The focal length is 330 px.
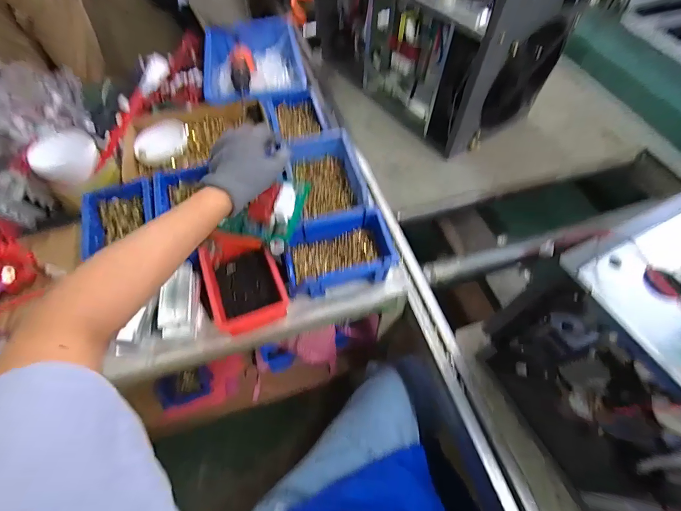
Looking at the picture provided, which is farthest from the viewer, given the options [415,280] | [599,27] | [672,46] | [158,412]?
[599,27]

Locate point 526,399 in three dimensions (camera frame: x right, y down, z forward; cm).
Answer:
(25.4, 19.7, 45.1)

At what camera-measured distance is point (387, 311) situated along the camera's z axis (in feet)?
1.78

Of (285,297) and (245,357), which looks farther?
(245,357)

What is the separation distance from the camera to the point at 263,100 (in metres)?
0.66

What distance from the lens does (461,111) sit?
59.5cm

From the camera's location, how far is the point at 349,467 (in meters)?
0.49

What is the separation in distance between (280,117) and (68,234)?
1.443 ft

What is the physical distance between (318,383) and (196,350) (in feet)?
1.33

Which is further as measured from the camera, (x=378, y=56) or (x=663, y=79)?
(x=663, y=79)

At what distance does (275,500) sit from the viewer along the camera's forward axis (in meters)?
0.46

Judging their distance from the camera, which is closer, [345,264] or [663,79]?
[345,264]

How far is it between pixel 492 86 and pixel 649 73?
0.86m

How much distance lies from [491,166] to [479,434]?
50.1cm

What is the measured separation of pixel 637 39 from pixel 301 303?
1.34 meters

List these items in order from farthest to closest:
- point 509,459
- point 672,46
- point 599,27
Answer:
point 599,27 → point 672,46 → point 509,459

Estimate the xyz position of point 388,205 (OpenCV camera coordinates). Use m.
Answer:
(0.092, -0.097, 0.639)

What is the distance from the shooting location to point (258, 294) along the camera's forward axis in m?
0.50

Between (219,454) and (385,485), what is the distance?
781 mm

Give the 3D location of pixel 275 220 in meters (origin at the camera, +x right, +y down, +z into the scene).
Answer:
(-0.096, -0.051, 0.486)

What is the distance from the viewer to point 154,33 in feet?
4.82

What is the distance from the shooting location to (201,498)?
0.99 meters

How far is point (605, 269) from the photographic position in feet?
0.93
